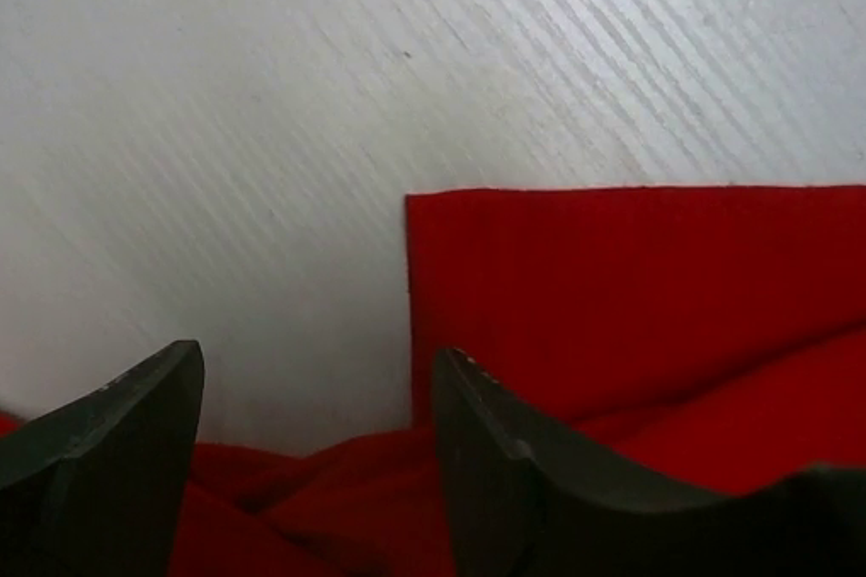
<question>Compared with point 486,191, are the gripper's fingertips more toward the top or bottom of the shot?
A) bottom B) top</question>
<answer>A</answer>
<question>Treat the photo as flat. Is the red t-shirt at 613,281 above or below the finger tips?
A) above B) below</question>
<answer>A</answer>
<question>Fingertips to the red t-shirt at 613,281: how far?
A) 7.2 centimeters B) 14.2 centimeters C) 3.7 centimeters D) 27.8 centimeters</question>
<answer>A</answer>
